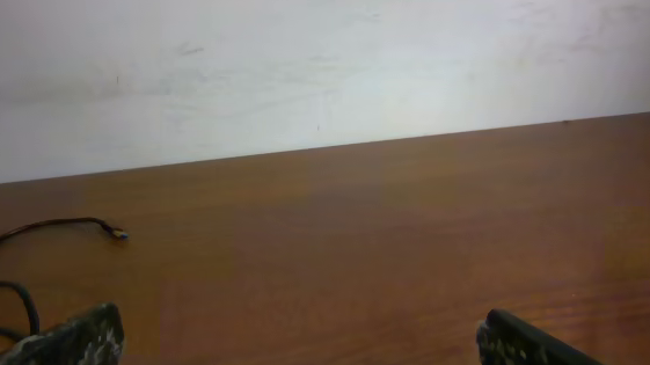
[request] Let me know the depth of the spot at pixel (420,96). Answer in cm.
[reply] About 65.1cm.
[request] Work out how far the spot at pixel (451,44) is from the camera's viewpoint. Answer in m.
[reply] About 0.623m.
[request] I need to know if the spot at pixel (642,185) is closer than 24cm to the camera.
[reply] No.
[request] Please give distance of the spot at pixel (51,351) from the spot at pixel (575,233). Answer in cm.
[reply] About 48.4cm.
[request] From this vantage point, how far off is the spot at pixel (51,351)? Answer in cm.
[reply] About 6.5cm.
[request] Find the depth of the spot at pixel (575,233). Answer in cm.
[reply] About 42.3cm.
